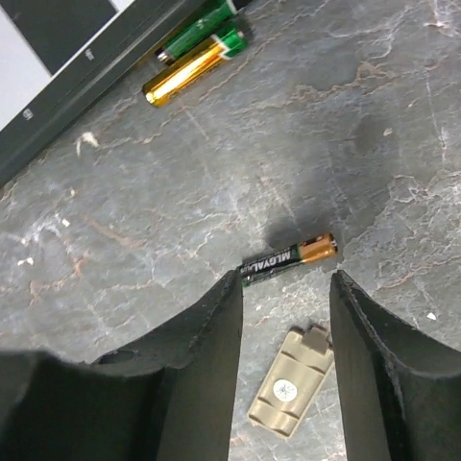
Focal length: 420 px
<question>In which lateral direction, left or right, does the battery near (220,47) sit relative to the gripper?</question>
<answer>Left</answer>
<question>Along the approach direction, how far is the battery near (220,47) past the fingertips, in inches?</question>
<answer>About 2.3 in</answer>
